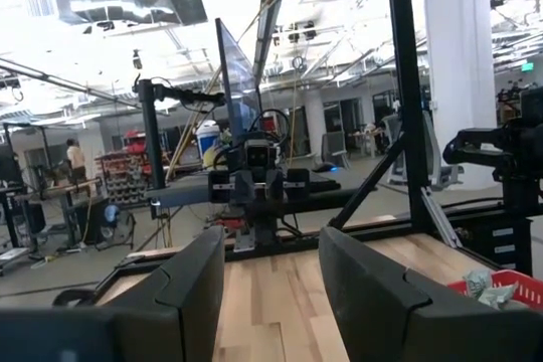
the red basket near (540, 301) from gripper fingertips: 0.369 m.
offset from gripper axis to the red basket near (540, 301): 0.285 m right and 0.164 m down.
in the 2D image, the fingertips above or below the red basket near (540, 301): Above.
